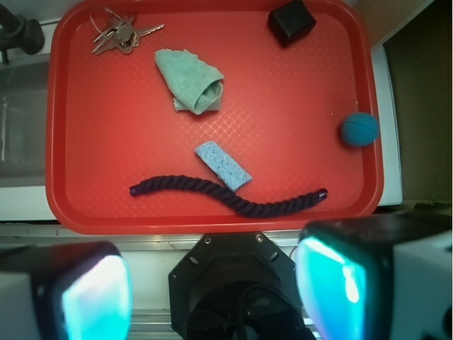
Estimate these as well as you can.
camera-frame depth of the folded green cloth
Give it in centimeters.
29.2

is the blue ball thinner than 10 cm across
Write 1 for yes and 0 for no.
1

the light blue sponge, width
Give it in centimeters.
3.0

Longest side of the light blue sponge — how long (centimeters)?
7.5

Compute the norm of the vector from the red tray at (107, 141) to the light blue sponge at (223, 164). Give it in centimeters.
15.9

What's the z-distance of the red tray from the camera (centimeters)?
30.9

